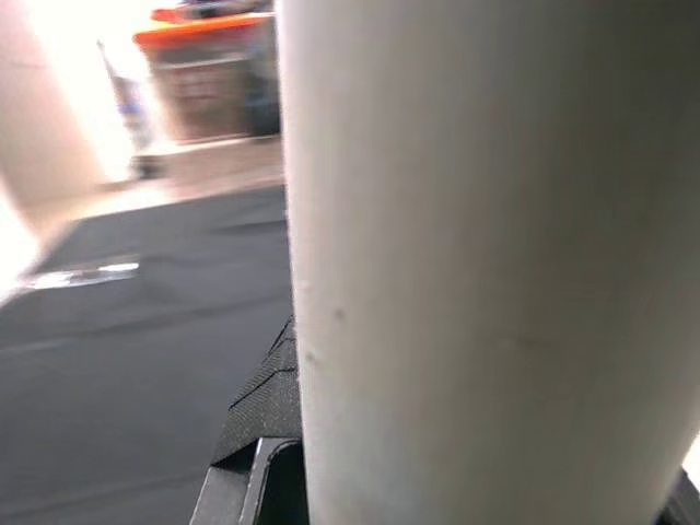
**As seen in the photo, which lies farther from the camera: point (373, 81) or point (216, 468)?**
Point (216, 468).

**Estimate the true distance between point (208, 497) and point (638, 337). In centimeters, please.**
Approximately 5.7 centimeters.

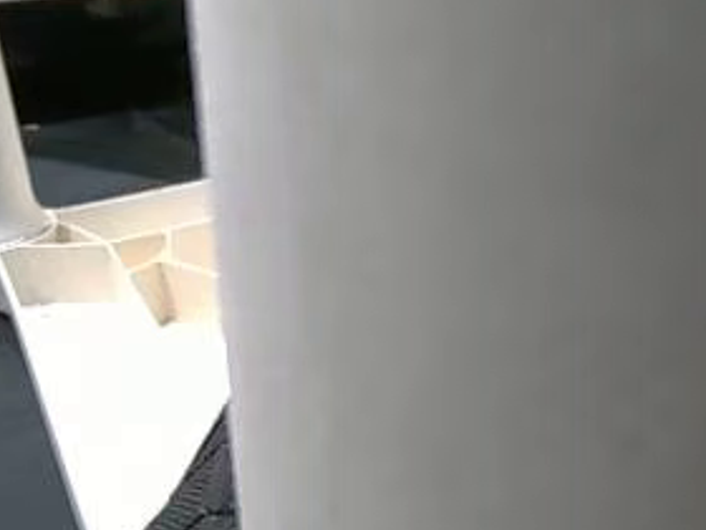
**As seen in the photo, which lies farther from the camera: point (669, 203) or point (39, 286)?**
Point (39, 286).

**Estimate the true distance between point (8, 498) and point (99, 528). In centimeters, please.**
Approximately 7.3 centimeters.

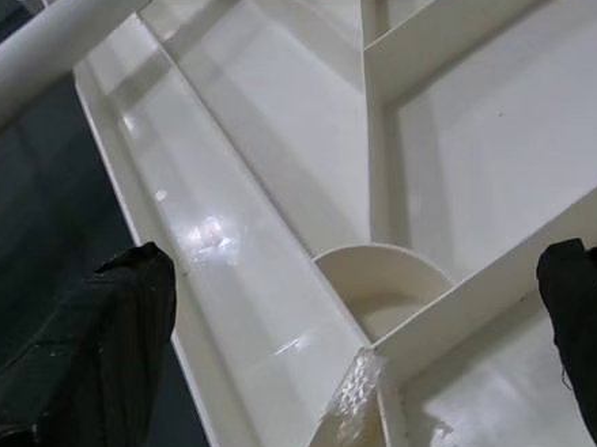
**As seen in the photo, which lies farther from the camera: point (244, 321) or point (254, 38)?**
Point (254, 38).

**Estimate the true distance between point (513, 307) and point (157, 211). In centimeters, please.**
Approximately 14.5 centimeters.

